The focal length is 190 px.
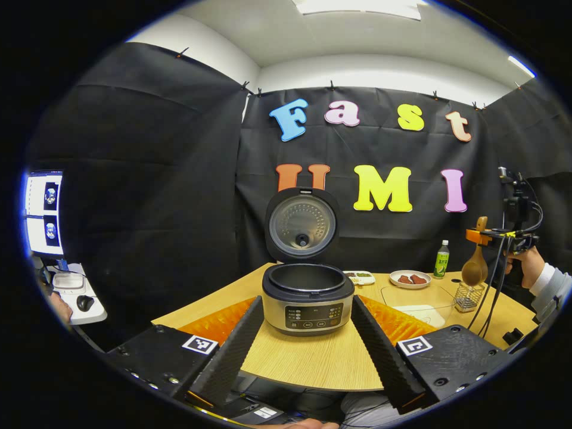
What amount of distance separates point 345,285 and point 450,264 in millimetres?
849

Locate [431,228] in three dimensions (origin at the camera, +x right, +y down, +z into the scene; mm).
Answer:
(767, 85, 788)

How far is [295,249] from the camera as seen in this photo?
508 mm

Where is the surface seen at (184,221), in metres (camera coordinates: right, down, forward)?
(-0.540, 0.039, 0.900)

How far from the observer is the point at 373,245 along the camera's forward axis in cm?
90.8

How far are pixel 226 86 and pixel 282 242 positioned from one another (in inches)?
51.03

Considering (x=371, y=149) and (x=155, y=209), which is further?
(x=371, y=149)

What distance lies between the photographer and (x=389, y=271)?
86.9cm

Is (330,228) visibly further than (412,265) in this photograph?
No

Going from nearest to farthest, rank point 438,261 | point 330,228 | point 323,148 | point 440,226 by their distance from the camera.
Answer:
point 330,228
point 438,261
point 440,226
point 323,148

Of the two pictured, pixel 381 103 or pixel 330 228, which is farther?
pixel 381 103

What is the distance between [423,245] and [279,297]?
88.6 cm

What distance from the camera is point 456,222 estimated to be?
2.392 feet

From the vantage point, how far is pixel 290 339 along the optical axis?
346 millimetres

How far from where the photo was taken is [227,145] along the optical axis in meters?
1.102

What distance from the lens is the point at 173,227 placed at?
2.793 ft

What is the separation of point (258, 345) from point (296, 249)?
30.2cm

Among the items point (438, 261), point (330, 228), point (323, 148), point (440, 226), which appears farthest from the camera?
point (323, 148)

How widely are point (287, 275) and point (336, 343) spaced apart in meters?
0.228

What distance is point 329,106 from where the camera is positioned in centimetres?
101.9

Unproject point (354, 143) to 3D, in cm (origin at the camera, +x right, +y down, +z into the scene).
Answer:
(37.8, -46.8, 96.6)

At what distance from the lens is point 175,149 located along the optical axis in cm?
82.3

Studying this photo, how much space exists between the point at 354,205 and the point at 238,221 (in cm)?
69.6
